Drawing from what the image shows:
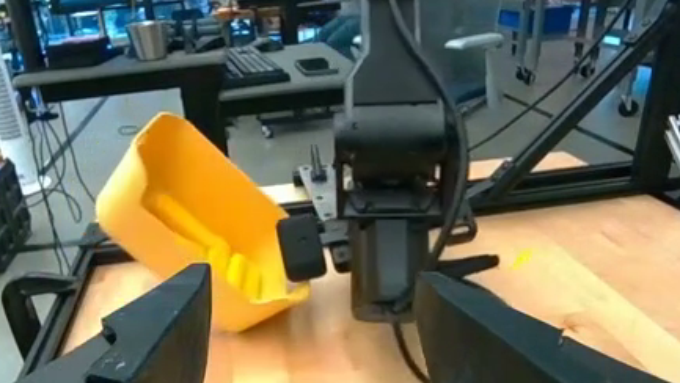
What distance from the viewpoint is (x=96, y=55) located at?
1.072 meters

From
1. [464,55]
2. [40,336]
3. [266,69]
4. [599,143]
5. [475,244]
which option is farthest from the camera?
[599,143]

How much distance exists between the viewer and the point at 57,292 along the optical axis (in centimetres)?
49.8

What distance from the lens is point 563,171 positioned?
74.0 centimetres

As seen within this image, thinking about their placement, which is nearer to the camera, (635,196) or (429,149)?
(429,149)

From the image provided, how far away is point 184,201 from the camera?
0.512 meters

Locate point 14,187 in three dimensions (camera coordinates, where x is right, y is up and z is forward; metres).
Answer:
(-1.568, 0.021, 2.279)

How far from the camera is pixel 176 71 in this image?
106.1cm

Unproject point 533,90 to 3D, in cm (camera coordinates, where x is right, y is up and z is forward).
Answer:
(137.5, 72.8, 387.1)

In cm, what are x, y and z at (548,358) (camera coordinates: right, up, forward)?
(2.8, -2.2, 7.1)

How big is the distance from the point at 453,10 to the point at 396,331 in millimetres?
2159

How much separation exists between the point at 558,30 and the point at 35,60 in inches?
180.67

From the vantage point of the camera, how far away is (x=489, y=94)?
2.413 meters

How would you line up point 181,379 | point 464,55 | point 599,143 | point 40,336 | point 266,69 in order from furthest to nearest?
point 599,143 → point 464,55 → point 266,69 → point 40,336 → point 181,379

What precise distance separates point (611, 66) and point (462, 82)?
1.821 m

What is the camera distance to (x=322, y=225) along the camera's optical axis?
510 millimetres

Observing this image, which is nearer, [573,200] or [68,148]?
[573,200]

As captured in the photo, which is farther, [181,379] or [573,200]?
[573,200]

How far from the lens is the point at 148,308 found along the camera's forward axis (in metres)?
0.079

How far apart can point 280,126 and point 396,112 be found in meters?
3.397

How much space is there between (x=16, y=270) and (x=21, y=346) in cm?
191.2

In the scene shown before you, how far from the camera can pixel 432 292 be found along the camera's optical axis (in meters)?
0.098
